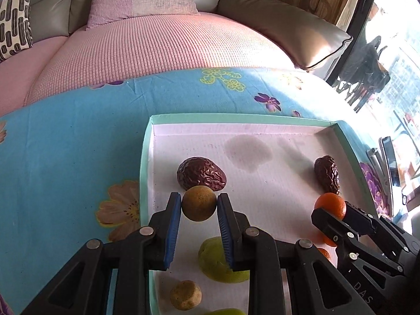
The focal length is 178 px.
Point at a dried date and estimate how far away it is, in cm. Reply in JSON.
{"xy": [201, 173], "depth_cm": 14.6}
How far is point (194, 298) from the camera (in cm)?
9.8
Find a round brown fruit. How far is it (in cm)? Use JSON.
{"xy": [199, 206], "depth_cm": 11.7}
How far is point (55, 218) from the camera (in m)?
0.129
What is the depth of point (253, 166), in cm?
19.4
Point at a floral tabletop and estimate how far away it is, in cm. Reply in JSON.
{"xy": [58, 155], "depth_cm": 16.7}
